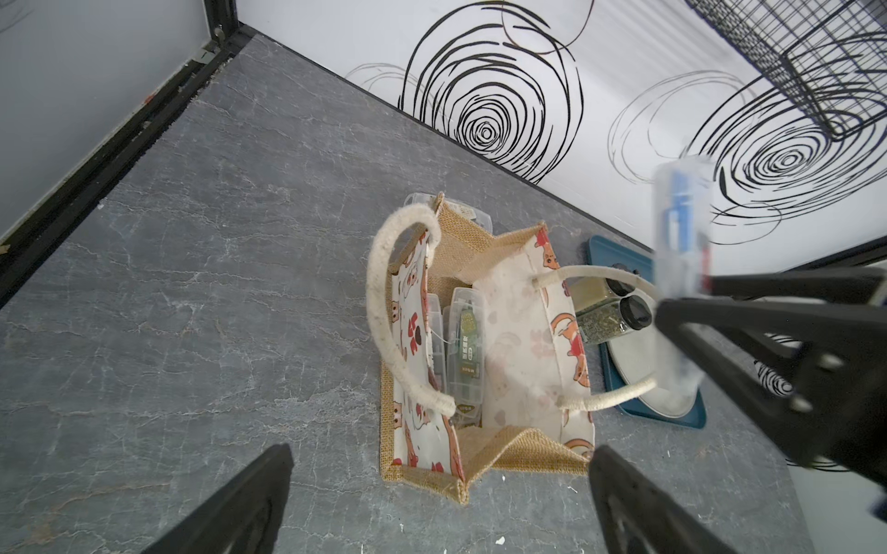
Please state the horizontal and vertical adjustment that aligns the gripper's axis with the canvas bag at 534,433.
It's 6.8 centimetres to the right and 10.7 centimetres down.
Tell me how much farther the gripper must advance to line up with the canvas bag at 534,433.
9.1 centimetres more.
